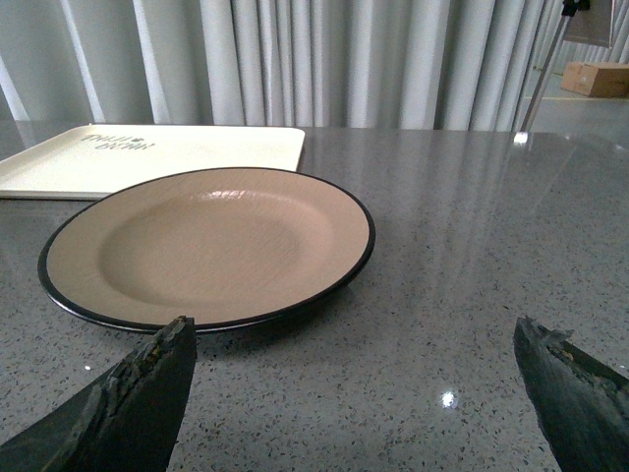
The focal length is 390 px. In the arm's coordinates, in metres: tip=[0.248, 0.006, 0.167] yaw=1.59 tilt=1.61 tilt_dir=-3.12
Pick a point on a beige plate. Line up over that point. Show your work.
Beige plate: pixel (207, 247)
Spot straight below the gripper: below the picture
Error right in the picture ≈ -0.096 m
Error up in the picture ≈ 0.196 m
Picture right, in the arm's axes = (cos(yaw), sin(yaw)) = (cos(1.59), sin(1.59)) = (-0.019, 1.000)
Picture up, in the arm's axes = (-sin(yaw), cos(yaw)) = (-1.000, -0.019)
Move = error right · picture right + error up · picture up = -0.096 · (-0.019, 1.000) + 0.196 · (-1.000, -0.019) = (-0.194, -0.100) m
Target = tip + move = (0.248, 0.006) + (-0.194, -0.100) = (0.054, -0.094) m
Length of the move = √((-0.194)² + (-0.100)²) = 0.218 m
Lined up to begin with (within 0.02 m)? 0.218 ≥ 0.02, so no
